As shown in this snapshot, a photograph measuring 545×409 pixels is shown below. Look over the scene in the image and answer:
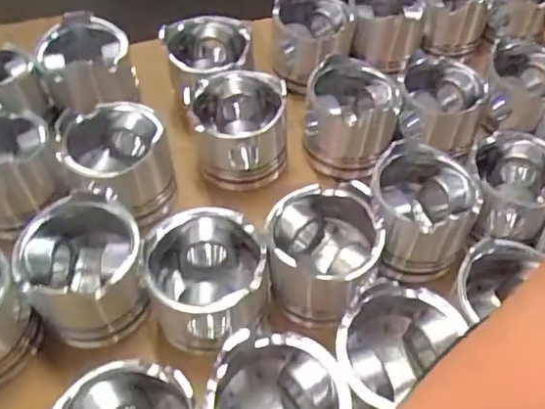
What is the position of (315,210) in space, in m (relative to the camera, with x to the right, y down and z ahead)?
(0.036, 0.005, 0.476)

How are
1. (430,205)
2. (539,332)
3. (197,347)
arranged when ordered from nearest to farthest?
(539,332), (197,347), (430,205)

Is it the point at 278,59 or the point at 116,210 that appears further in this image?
the point at 278,59

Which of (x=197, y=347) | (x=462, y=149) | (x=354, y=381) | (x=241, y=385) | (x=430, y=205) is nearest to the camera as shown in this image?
(x=354, y=381)

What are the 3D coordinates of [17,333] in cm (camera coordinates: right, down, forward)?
(-19.7, 10.0, 45.2)

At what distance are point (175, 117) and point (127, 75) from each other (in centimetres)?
7.2

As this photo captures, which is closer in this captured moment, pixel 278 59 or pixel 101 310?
pixel 101 310

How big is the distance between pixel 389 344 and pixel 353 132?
0.205 m

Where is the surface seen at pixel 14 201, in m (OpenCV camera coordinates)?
(-0.231, -0.003, 0.523)

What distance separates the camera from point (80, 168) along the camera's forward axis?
19.15 inches

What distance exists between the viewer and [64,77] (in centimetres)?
57.5

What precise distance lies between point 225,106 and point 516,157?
0.288 metres

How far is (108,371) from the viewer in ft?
1.225

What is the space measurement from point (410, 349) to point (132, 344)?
0.225 m

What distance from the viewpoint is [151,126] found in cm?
54.2

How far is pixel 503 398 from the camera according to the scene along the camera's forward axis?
0.207m

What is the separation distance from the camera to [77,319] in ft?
1.488

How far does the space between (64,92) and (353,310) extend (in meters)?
0.378

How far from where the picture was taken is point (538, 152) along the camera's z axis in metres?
0.521

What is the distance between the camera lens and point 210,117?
59.7 cm

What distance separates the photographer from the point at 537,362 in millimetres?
204

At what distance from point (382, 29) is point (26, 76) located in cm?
38.1

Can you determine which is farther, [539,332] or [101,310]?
[101,310]
